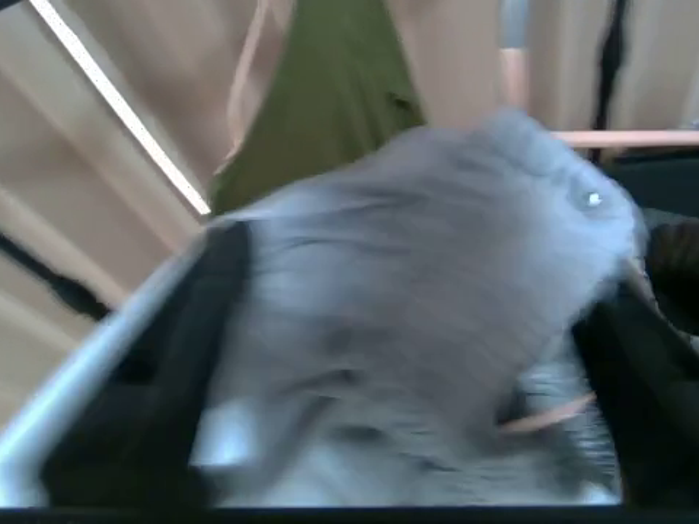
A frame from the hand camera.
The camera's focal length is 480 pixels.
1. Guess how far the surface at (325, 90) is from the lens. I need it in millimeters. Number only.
465
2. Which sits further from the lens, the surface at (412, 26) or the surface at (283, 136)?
surface at (412, 26)
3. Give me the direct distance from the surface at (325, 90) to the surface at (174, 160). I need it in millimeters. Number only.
400
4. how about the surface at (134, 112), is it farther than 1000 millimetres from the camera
Nope.
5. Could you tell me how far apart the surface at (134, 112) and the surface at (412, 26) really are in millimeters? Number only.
450
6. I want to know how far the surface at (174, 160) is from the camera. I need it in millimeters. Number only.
769
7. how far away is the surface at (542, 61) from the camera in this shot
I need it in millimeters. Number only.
866
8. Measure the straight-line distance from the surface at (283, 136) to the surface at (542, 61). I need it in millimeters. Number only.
657
